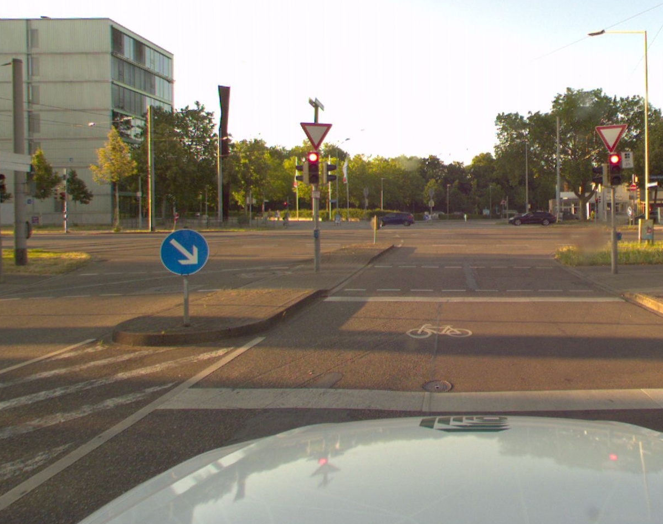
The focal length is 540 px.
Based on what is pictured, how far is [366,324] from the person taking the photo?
26.0 ft

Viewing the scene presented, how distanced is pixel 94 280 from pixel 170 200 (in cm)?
6401

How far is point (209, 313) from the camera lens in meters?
8.49

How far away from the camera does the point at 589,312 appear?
26.5 ft

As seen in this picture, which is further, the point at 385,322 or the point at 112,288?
the point at 112,288

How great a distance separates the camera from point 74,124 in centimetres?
7704

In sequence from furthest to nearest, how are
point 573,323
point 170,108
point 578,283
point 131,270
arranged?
point 170,108, point 131,270, point 578,283, point 573,323

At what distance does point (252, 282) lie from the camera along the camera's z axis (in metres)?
13.4

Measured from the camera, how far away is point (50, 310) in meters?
11.1

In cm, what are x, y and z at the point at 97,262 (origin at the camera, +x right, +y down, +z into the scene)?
(-770, -7, 2113)

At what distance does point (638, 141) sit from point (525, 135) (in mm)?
15188

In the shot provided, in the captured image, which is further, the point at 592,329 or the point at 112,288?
the point at 112,288

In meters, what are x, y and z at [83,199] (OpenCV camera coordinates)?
(-27.90, -7.63, 71.78)

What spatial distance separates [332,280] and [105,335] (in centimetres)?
598

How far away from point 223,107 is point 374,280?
6659 centimetres

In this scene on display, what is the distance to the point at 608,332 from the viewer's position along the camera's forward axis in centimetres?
660

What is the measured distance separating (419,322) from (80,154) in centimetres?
7781

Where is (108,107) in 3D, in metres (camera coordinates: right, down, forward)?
(-27.31, -19.89, 76.03)

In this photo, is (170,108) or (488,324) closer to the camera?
(488,324)

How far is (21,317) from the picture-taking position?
10.6 metres

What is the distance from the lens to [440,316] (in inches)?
328

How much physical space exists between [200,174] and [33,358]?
69409mm

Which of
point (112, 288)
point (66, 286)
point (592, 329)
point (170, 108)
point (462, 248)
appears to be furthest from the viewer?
point (170, 108)
